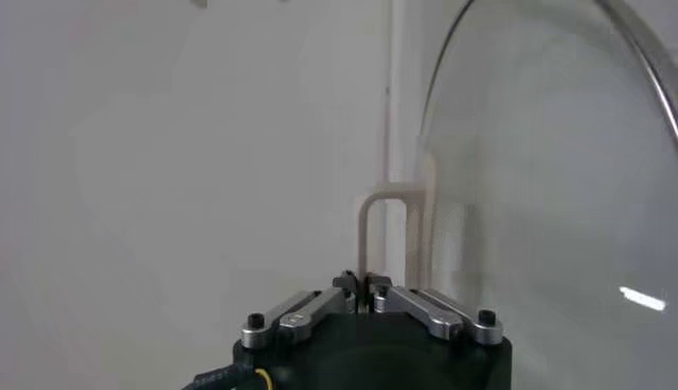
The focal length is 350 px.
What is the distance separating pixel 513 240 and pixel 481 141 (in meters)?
0.064

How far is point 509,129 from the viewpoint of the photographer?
0.588 ft

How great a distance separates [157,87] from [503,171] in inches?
20.68

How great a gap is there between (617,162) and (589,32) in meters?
0.050

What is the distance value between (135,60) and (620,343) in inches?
24.53

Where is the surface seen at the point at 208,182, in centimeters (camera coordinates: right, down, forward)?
(-21.6, -2.5, 55.8)

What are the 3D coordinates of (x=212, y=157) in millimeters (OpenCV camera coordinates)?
(-206, -65, 552)

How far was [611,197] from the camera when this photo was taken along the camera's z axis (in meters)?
0.118

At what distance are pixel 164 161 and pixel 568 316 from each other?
56.2 centimetres

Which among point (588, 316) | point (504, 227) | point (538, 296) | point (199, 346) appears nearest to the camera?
point (588, 316)

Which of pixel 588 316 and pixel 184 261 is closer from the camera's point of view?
pixel 588 316

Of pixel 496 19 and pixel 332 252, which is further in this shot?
pixel 332 252

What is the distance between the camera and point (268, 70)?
21.09 inches

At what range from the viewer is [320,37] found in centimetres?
53.2

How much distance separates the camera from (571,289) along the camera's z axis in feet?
0.453

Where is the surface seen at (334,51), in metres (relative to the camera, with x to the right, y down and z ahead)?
(-0.013, -0.226, 0.536)

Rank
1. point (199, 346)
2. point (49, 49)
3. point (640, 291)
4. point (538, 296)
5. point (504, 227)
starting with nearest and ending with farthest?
point (640, 291) < point (538, 296) < point (504, 227) < point (49, 49) < point (199, 346)

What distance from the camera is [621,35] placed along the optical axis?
11.4 centimetres

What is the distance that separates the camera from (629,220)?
4.42 inches

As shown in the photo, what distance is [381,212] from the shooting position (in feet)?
1.899

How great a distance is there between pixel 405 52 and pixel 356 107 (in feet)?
0.472

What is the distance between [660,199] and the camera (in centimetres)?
10.2
